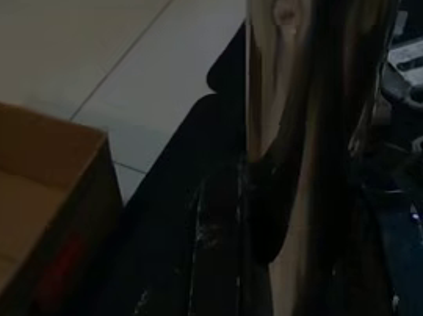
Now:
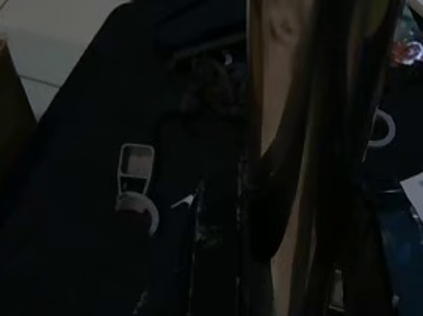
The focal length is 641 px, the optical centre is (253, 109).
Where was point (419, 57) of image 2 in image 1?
out of view
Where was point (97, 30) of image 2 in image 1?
[183, 119]
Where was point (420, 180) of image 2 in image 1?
out of view
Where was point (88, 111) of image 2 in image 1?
[173, 200]
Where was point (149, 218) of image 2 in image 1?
hidden
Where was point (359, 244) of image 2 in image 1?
on the gripper
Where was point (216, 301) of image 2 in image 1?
on the gripper
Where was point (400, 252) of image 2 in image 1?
on the gripper
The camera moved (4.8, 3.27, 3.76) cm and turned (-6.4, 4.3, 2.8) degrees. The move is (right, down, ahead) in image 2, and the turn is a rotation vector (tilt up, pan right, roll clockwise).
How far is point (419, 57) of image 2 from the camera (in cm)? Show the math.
In image 1: out of view, so can't triangulate
Depth ≈ 98.6 cm
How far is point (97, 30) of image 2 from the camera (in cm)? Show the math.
In image 1: (183, 119)
Lens distortion: small
Without the rotation = (183, 119) rotated by (6.4, -4.3, -2.8) degrees = (132, 52)
Shift in x = 132 - 97 = 35 px
Pixels from centre = 132 - 253 = -121 px
Depth = (focal length · move right - pixels from centre · move ahead) / shift = (641 · 4.8 - (-121) · 3.76) / 35 = (3076.8 - (-454.96)) / 35 = 3531.76 / 35 = 100.9 cm
